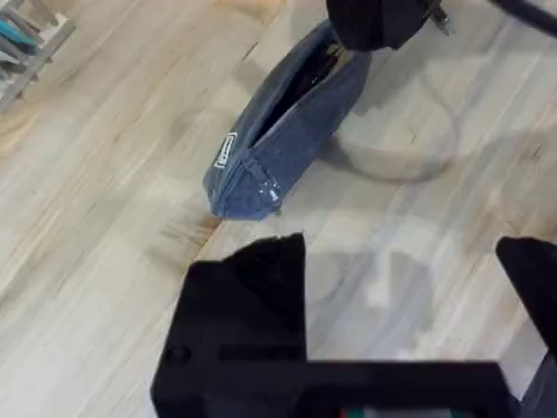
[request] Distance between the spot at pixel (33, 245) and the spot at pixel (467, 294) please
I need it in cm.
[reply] 45.2
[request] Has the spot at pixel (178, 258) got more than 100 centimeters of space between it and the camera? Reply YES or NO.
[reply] NO.
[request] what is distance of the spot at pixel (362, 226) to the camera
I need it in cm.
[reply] 44.9
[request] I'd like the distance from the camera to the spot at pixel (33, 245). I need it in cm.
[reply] 44.8
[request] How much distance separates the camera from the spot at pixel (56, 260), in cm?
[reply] 44.5
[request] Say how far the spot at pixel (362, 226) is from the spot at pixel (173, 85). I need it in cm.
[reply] 26.1
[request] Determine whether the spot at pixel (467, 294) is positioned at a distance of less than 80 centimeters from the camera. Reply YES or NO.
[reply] YES.
